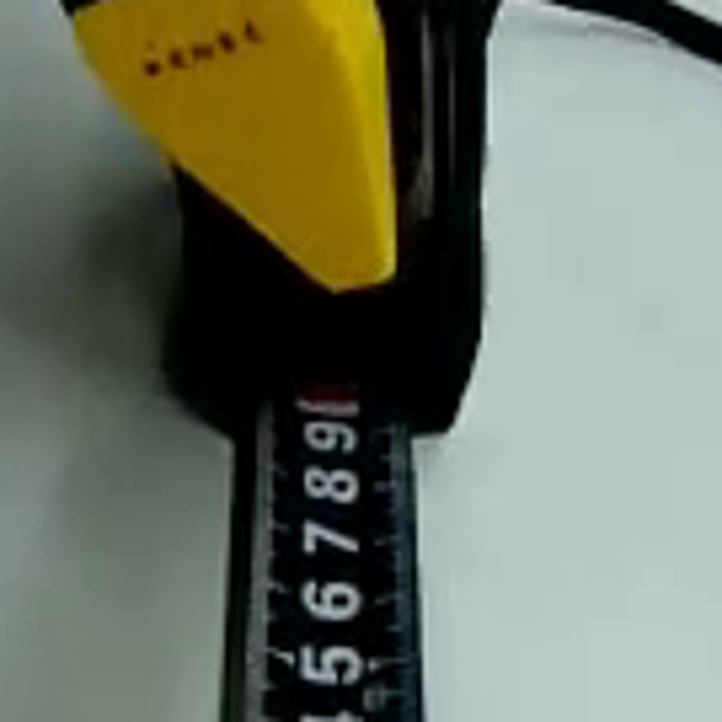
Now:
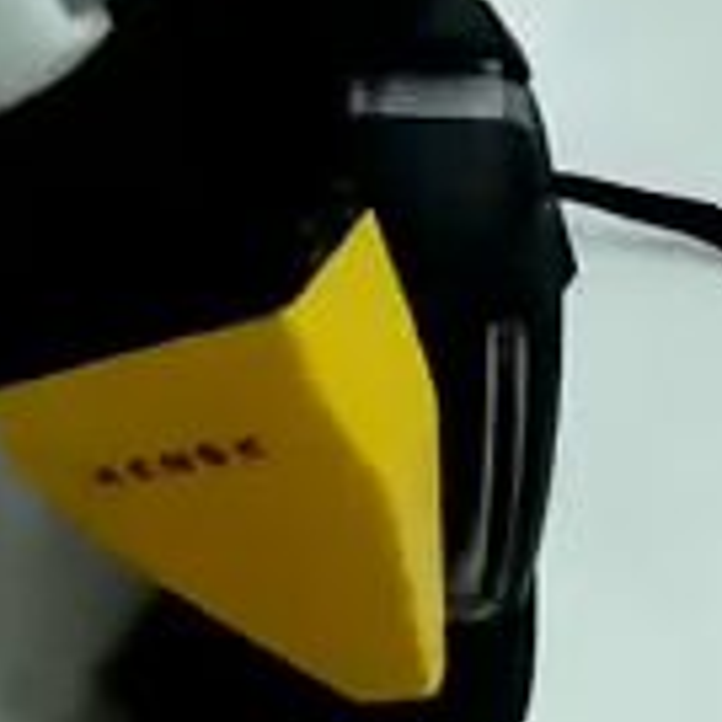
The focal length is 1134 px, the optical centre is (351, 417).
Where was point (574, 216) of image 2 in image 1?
out of view
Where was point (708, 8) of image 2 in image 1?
out of view
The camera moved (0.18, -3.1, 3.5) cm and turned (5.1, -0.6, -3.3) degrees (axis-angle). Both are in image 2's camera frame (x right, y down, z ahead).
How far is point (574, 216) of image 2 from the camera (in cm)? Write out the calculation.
Match in image 1: out of view, so can't triangulate
Depth: about 24.4 cm
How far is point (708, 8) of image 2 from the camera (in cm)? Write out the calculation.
Match in image 1: out of view, so can't triangulate
Depth: about 33.7 cm
